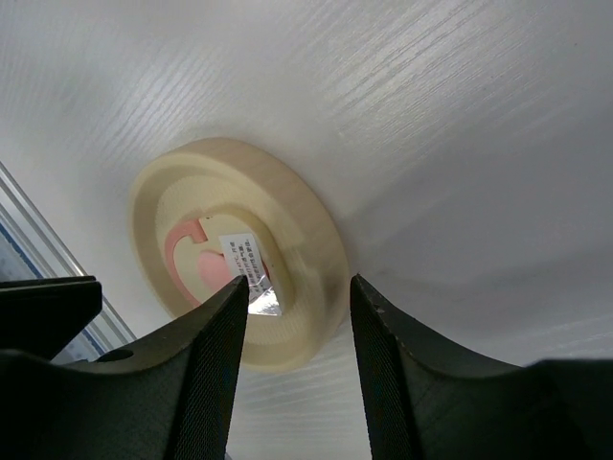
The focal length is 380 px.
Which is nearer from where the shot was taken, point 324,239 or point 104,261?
point 324,239

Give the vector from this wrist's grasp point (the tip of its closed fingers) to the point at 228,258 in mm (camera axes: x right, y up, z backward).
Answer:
(-30, 9, -12)

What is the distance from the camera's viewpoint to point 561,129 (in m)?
0.098

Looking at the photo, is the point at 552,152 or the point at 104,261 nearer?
the point at 552,152

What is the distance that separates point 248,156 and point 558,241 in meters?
0.108

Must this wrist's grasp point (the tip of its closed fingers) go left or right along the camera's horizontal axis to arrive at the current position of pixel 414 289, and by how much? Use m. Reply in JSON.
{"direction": "right", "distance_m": 0.045}

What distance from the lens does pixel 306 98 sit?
0.130 meters

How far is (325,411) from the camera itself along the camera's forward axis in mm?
206

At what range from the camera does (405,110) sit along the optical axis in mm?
116

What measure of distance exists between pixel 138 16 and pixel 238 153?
0.234ft

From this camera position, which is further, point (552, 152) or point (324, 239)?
point (324, 239)

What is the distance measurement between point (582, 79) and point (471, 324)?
8.5 centimetres

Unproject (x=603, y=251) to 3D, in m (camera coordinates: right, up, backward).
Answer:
(0.085, -0.005, -0.106)

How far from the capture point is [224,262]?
16.3 cm

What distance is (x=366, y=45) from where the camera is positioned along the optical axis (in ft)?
0.371

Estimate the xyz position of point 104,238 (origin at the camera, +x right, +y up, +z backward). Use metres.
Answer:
(-0.131, -0.003, -0.243)

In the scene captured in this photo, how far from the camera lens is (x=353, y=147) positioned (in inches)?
5.11

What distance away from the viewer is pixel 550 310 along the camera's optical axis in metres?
0.121

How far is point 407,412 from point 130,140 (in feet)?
0.583

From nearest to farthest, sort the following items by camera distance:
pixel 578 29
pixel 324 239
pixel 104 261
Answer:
pixel 578 29 → pixel 324 239 → pixel 104 261

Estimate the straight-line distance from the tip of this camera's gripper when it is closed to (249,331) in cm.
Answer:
5.3

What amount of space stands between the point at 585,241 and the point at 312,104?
9.4cm

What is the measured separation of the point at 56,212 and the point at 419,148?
254 mm

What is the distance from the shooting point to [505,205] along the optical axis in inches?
4.46

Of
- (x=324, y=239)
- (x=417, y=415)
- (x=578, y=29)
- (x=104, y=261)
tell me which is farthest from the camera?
(x=104, y=261)

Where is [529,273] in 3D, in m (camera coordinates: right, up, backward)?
(0.071, -0.013, -0.119)

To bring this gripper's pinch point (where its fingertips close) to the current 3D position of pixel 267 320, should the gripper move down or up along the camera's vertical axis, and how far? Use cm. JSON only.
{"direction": "down", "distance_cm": 2.0}
